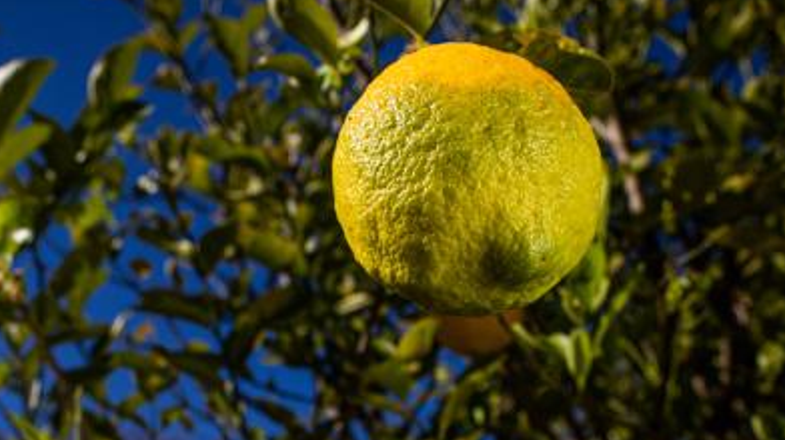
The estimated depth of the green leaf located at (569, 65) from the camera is 0.296 metres.
